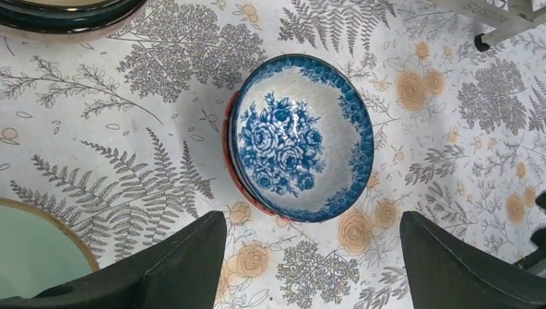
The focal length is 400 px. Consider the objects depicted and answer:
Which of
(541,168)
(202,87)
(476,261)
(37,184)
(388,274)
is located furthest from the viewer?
(541,168)

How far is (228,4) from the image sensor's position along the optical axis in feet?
1.14

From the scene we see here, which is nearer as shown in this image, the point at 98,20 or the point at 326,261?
the point at 98,20

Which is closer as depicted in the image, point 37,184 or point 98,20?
point 98,20

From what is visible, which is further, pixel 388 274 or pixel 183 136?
pixel 388 274

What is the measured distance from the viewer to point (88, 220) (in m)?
0.28

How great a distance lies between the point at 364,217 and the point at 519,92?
0.33 metres

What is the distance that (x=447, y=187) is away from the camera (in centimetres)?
43.1

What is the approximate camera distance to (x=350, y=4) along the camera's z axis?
0.41 m

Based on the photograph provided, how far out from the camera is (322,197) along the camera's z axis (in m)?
0.30

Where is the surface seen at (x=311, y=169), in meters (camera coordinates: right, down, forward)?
(0.032, 0.012, 0.325)

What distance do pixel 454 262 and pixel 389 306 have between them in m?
0.32

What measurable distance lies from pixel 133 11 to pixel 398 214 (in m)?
0.30

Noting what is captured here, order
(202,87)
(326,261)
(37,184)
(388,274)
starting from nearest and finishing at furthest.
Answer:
(37,184)
(202,87)
(326,261)
(388,274)

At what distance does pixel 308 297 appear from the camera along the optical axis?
0.34 metres

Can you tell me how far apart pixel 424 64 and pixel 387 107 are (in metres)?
0.08

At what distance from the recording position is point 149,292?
0.277 ft

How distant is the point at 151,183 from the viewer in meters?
0.30

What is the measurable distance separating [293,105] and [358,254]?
0.15 m

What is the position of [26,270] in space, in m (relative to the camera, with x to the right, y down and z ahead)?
(-0.133, 0.064, 0.231)

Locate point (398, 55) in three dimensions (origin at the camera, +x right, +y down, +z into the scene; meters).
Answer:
(0.139, -0.109, 0.425)

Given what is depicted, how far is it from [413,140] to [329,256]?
0.16m

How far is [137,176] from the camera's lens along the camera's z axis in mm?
297
